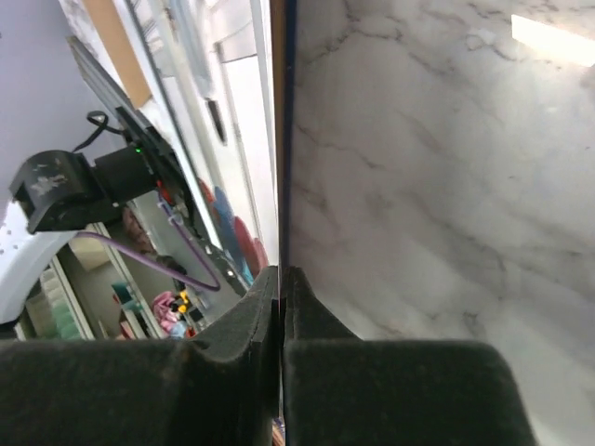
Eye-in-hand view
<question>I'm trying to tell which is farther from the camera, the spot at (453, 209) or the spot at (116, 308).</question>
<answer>the spot at (116, 308)</answer>
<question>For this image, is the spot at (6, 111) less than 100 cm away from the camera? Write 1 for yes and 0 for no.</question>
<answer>1</answer>
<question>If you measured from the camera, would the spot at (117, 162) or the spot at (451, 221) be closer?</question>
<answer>the spot at (451, 221)</answer>
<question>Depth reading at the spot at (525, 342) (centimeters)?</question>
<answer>12.6 cm</answer>
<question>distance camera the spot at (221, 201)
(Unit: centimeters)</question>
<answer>30.2 cm</answer>
